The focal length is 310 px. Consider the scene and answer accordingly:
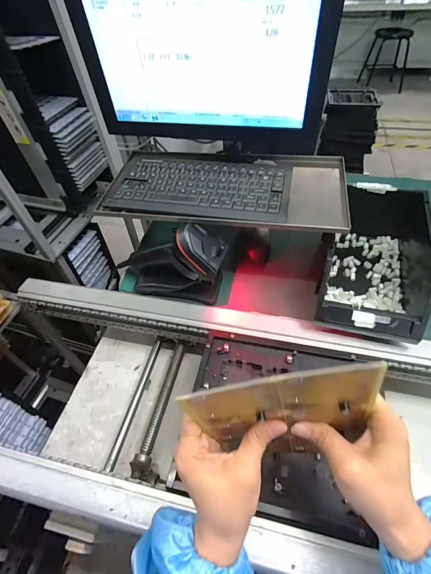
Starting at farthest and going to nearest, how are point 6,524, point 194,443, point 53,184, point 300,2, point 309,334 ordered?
point 6,524 > point 53,184 > point 309,334 > point 300,2 > point 194,443

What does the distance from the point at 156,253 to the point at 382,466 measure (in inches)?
16.05

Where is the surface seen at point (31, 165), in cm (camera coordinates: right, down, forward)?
(-40.2, -26.6, 68.9)

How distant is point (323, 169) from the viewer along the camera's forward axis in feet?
1.810

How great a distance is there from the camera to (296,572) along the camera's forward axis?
0.332 meters

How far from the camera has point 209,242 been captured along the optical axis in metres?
0.499

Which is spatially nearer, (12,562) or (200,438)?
(200,438)

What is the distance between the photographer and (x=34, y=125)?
613 mm

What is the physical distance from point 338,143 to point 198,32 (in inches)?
58.78

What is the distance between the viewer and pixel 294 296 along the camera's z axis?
0.558 meters

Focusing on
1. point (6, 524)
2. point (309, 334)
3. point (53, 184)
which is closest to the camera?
point (309, 334)

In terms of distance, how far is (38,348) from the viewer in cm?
117.7

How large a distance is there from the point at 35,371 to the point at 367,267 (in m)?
1.114

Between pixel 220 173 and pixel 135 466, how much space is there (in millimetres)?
489

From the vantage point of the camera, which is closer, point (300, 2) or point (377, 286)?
point (300, 2)

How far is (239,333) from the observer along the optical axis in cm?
52.5

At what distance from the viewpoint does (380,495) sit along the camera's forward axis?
0.243m

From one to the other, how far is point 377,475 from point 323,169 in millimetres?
468

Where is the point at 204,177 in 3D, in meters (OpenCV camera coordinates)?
(-0.018, -0.185, 0.532)

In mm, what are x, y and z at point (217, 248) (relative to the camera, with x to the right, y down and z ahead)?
(3, -61, 499)

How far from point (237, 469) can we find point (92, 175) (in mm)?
721

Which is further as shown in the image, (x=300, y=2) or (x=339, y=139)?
(x=339, y=139)

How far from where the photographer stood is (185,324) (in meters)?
0.552
